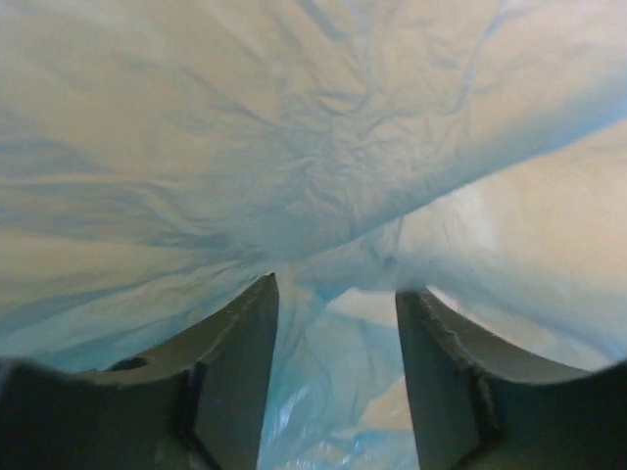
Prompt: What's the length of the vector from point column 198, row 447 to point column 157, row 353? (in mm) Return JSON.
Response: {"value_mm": 22}

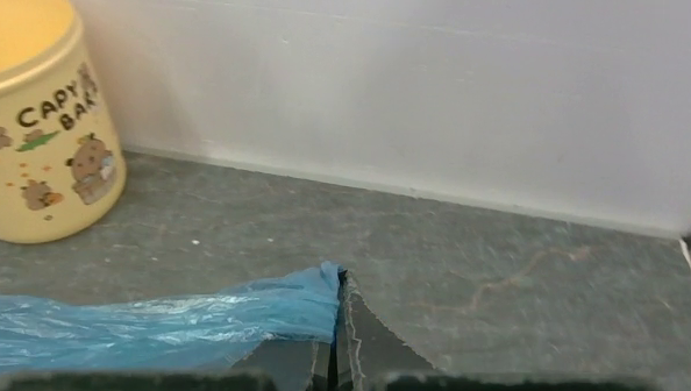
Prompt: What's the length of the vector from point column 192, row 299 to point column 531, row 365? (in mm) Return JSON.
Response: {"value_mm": 392}

